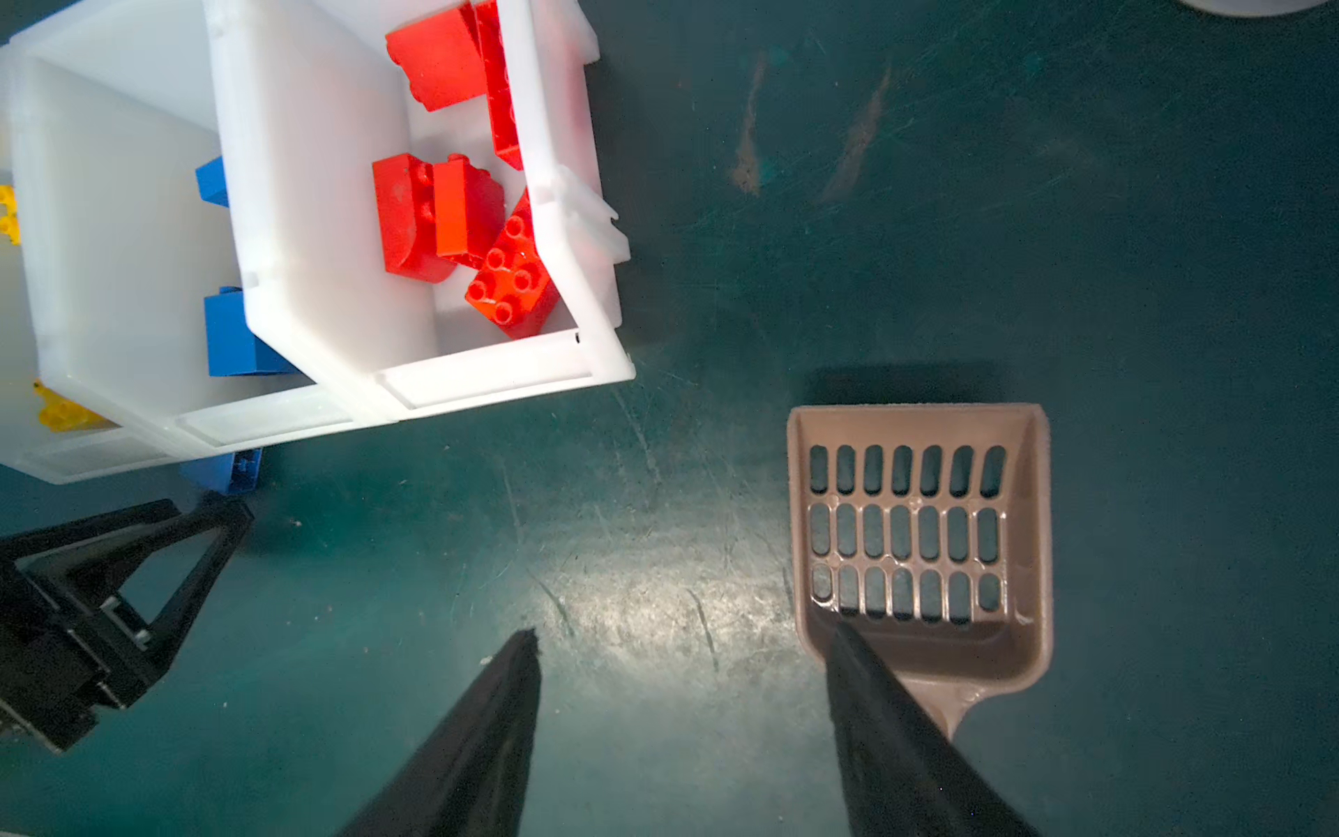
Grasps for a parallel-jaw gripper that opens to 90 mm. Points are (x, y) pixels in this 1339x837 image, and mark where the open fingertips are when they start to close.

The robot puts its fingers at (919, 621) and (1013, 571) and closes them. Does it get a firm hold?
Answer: No

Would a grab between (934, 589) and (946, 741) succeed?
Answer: Yes

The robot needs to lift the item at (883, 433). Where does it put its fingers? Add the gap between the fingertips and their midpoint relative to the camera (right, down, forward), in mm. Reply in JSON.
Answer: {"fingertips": [[877, 657], [1061, 530]], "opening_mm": 85, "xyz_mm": [118, 78, 188]}

